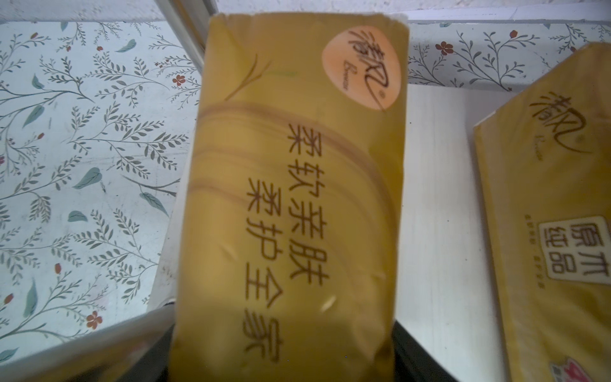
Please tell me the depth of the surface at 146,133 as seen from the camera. 239mm
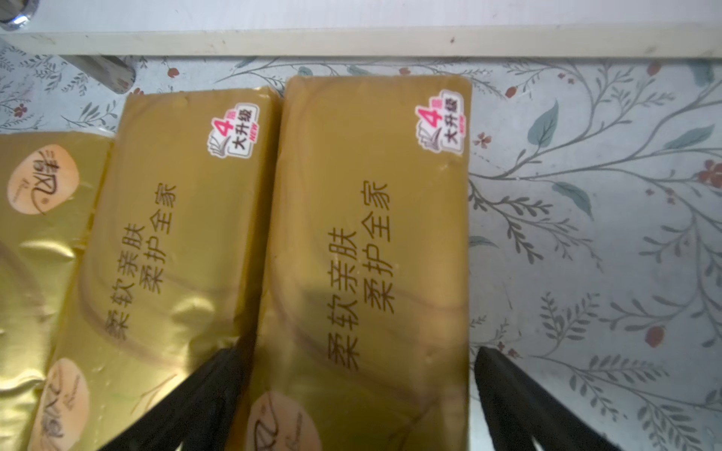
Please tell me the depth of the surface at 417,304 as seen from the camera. 85mm
